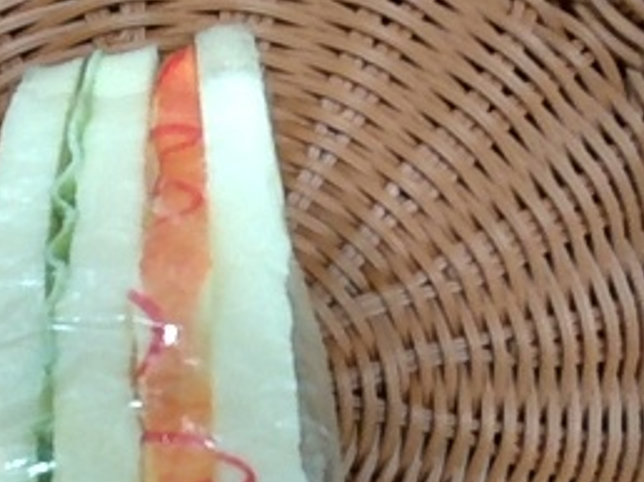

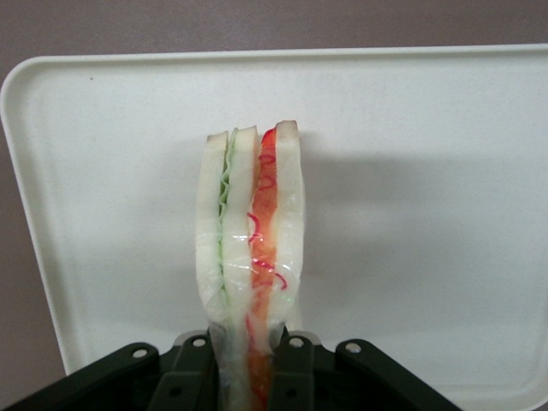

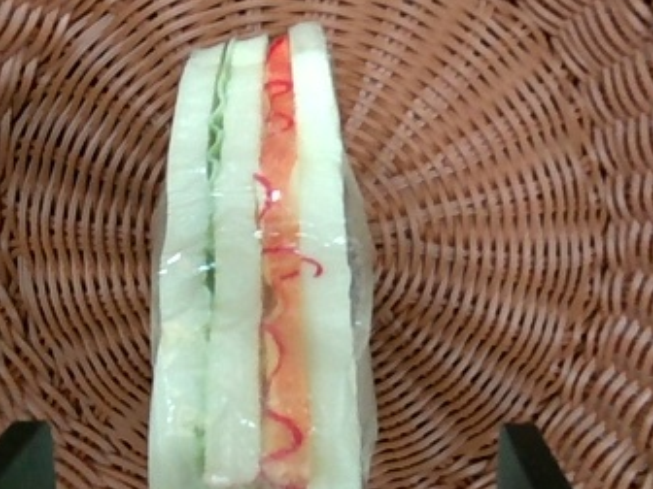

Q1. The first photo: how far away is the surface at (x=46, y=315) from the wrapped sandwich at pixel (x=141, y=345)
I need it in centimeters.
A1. approx. 1.6 cm

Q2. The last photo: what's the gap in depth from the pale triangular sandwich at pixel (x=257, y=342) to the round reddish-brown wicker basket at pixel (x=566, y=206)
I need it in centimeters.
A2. approx. 8.4 cm

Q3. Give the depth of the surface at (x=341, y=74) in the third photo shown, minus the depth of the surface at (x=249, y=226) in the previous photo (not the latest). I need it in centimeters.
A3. 12.1 cm

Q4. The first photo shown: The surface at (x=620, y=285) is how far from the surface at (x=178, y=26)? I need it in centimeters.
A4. approx. 10.8 cm

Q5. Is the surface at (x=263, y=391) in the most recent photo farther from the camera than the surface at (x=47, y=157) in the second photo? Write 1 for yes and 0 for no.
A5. 0

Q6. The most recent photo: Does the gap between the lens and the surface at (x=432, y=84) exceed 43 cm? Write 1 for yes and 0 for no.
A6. 0

